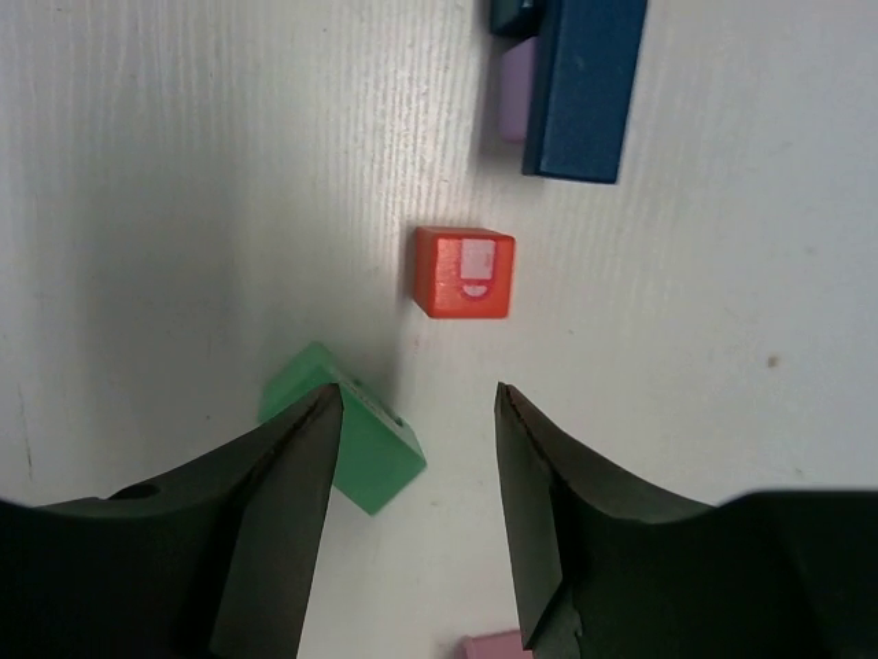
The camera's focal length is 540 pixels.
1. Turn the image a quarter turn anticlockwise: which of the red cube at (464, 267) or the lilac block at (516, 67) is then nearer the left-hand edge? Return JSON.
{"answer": "the lilac block"}
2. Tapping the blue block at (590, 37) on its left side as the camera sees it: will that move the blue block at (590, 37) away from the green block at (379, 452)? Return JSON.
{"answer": "yes"}
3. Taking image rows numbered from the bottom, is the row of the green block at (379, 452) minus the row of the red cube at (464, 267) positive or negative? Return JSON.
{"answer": "negative"}
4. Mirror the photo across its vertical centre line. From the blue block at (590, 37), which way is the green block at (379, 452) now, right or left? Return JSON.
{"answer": "right"}
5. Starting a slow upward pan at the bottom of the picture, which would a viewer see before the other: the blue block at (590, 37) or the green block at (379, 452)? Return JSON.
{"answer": "the green block"}
